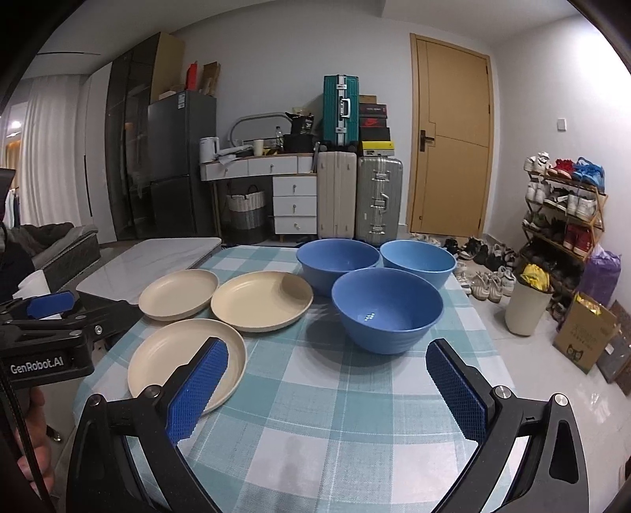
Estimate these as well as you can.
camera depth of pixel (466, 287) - 1.301 meters
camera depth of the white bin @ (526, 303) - 0.881 meters
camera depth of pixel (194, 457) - 0.184 meters
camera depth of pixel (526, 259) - 1.320 meters
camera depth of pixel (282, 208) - 1.866 meters
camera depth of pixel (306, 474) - 0.187 meters
